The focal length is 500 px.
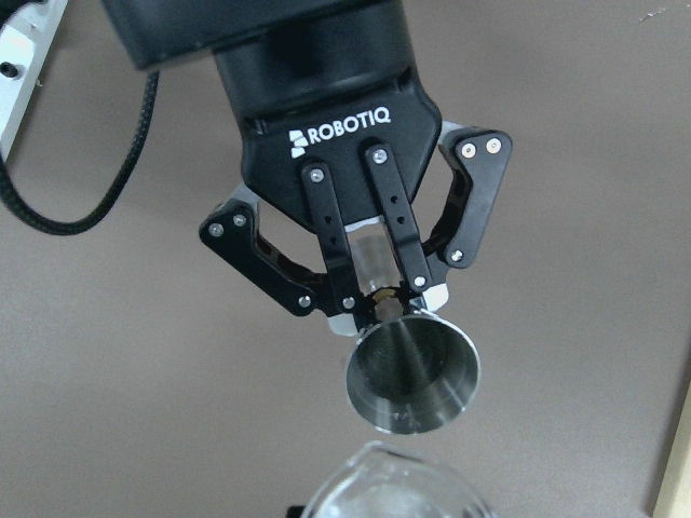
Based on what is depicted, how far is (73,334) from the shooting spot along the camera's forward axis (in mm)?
378

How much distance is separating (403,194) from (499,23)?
0.297m

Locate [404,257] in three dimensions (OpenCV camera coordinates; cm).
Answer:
(2.3, 0.0, 20.0)

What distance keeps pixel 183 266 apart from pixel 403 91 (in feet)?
0.855

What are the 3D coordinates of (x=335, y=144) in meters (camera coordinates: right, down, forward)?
(-0.004, -0.042, 0.184)

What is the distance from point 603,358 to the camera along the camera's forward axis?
0.410 meters

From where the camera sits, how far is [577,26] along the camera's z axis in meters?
0.416

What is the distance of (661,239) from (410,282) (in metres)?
0.319

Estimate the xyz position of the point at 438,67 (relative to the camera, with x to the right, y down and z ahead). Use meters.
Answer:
(0.075, -0.154, 0.406)

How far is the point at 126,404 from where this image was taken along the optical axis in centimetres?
37.9

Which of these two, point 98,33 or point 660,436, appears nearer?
point 98,33

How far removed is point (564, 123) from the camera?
413mm

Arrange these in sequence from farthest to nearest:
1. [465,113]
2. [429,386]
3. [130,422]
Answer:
[465,113] → [130,422] → [429,386]

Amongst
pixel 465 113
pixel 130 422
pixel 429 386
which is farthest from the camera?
pixel 465 113

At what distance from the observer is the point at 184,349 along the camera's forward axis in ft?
1.259

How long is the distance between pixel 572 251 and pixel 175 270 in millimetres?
319

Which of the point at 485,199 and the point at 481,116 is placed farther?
the point at 481,116

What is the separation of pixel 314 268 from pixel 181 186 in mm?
121

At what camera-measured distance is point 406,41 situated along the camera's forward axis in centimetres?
17.2

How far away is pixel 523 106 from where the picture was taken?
16.16 inches

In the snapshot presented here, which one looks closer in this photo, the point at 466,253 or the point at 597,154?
the point at 466,253

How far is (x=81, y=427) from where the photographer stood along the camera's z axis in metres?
0.376

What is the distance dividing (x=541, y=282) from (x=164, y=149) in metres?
0.318
